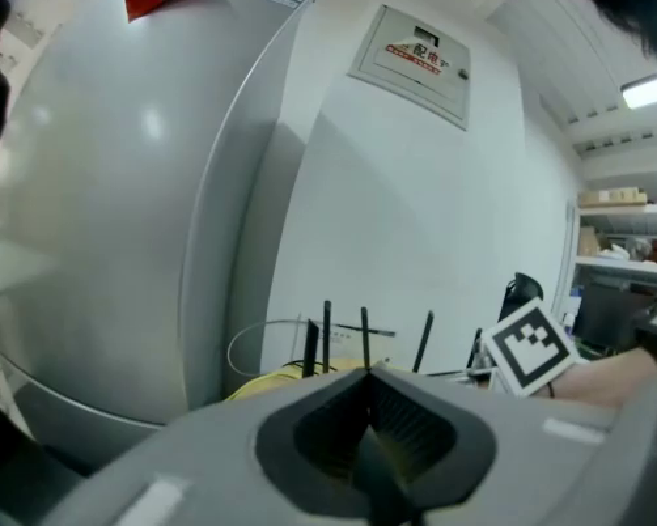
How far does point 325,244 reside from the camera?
540 mm

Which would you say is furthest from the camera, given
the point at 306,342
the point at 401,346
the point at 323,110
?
the point at 401,346

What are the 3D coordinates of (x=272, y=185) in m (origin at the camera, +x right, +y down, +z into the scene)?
(-0.202, -0.278, 0.682)

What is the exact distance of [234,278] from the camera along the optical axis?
2.262 feet

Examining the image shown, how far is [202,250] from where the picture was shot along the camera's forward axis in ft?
0.915

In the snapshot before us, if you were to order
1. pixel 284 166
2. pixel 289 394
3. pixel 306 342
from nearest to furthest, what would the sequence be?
1. pixel 289 394
2. pixel 306 342
3. pixel 284 166

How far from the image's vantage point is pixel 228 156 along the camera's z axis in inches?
11.00

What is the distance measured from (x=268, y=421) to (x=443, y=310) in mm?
689

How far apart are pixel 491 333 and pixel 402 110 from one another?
689 millimetres

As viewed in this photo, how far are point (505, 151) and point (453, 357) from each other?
903 mm

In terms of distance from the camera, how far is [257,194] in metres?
0.681

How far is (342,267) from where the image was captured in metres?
0.549

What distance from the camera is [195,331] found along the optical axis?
0.299m

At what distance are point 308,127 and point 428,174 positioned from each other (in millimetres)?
478

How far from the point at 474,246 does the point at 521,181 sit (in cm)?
45.5

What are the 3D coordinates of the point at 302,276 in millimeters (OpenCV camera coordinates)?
(-70, 37, 541)

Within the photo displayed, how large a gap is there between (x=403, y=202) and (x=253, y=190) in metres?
0.516

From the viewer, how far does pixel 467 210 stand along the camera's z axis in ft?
1.891

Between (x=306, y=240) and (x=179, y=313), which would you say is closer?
(x=179, y=313)

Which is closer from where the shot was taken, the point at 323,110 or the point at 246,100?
the point at 246,100

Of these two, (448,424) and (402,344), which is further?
(402,344)

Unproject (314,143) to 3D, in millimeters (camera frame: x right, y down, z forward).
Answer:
(-45, -336, 513)

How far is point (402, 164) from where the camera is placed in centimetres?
54.0
